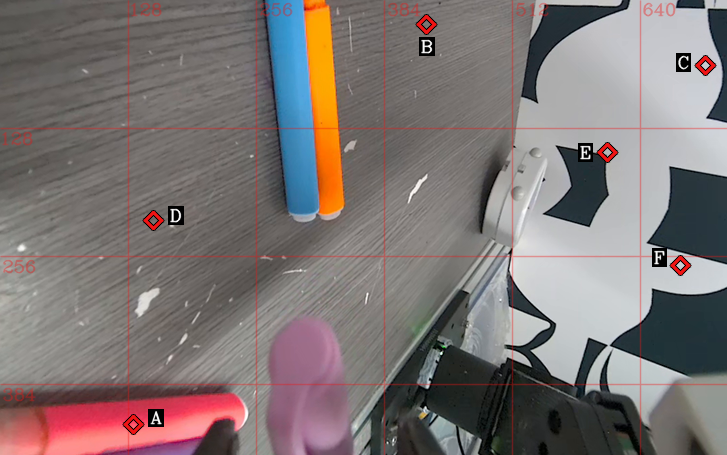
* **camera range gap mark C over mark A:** 365 millimeters
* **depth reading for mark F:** 619 millimeters
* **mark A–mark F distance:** 660 millimeters
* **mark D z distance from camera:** 155 millimeters
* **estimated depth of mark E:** 606 millimeters
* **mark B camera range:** 300 millimeters
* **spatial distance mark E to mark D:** 596 millimeters
